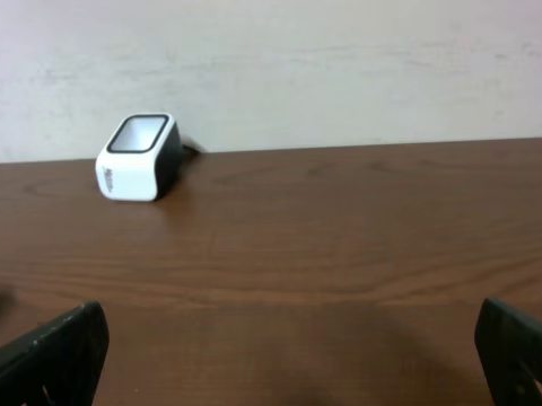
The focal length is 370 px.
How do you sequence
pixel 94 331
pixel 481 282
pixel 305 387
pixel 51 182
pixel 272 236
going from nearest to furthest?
pixel 94 331, pixel 305 387, pixel 481 282, pixel 272 236, pixel 51 182

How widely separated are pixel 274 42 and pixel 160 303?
390 millimetres

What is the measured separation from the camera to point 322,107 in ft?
1.86

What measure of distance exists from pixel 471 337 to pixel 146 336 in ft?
0.84

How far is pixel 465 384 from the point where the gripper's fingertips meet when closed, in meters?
0.21

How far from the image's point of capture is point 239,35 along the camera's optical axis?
52.5 centimetres

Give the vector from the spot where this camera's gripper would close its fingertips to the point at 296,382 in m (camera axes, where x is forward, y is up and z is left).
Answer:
(0.161, -0.092, -0.014)

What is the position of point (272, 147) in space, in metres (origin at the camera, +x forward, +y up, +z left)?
(0.611, 0.093, -0.004)

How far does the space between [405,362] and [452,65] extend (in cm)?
43.9

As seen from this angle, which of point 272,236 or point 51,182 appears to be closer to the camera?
point 272,236

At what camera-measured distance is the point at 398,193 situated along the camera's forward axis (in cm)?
45.3

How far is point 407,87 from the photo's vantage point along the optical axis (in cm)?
53.8

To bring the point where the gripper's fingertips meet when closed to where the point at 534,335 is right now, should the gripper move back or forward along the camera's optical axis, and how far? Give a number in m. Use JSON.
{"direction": "back", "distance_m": 0.022}

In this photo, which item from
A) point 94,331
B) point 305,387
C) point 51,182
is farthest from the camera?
point 51,182

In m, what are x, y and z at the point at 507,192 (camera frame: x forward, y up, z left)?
(0.428, 0.013, -0.286)

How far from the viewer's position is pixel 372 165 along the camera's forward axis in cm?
52.2

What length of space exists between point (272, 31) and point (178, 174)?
0.25 m

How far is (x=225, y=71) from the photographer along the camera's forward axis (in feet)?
1.82

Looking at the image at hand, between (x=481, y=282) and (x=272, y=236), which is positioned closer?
(x=481, y=282)

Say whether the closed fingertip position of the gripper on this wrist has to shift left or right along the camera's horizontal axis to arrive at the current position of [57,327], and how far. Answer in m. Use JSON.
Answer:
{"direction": "left", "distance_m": 0.050}

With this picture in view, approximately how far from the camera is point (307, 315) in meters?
0.31

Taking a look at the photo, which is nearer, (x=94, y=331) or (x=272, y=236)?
(x=94, y=331)

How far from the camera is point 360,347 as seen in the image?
27.3 cm

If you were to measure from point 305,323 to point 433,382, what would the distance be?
0.10 m

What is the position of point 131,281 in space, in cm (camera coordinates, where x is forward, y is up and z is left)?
(36.5, -7.7, 13.6)

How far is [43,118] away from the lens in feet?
2.07

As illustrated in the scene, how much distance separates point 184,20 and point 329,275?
415mm
